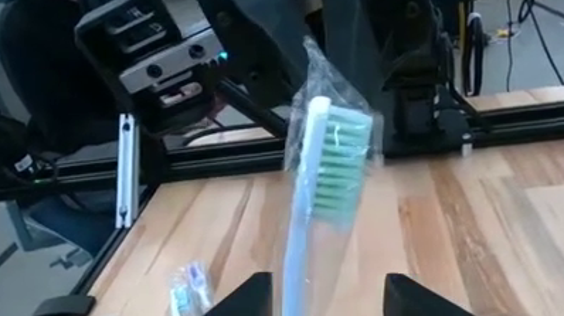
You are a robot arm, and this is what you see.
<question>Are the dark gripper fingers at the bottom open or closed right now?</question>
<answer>Open</answer>
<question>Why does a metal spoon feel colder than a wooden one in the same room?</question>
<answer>Metal carries heat away from your hand faster than wood does.</answer>
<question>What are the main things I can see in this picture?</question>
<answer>Wrapped toothbrushes, wooden table, black robotic equipment, cables</answer>
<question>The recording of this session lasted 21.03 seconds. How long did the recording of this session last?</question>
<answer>The recording lasted 21.03 seconds.</answer>
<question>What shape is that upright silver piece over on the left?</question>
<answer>A long, narrow strip</answer>
